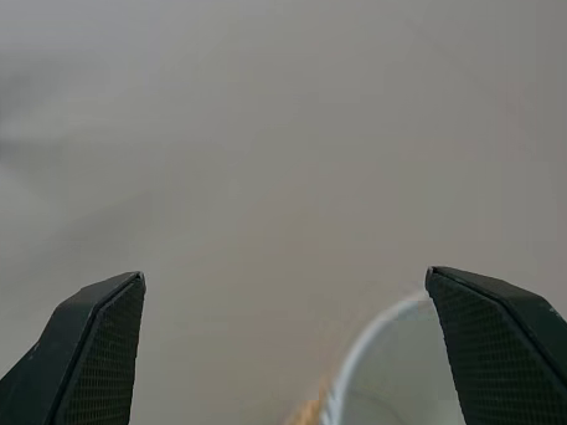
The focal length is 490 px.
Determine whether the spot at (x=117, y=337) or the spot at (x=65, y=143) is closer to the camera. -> the spot at (x=117, y=337)
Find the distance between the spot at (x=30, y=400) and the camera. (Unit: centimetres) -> ~6 centimeters
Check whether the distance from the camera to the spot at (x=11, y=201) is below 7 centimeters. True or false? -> false
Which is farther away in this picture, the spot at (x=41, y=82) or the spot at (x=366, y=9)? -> the spot at (x=366, y=9)
